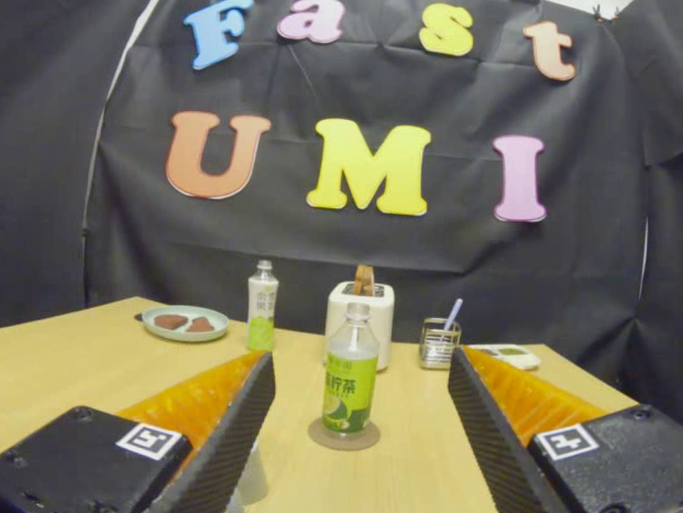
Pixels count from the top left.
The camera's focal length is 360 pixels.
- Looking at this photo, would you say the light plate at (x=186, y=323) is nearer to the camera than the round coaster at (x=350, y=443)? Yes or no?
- no
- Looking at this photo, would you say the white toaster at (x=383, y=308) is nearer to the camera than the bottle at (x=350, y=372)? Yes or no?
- no
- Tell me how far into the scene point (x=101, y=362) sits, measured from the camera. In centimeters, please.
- 50.8 centimeters
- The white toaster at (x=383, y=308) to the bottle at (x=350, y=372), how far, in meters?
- 0.302 meters
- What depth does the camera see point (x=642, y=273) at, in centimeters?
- 77.5 centimeters
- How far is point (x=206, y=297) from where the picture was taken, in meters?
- 0.979 meters
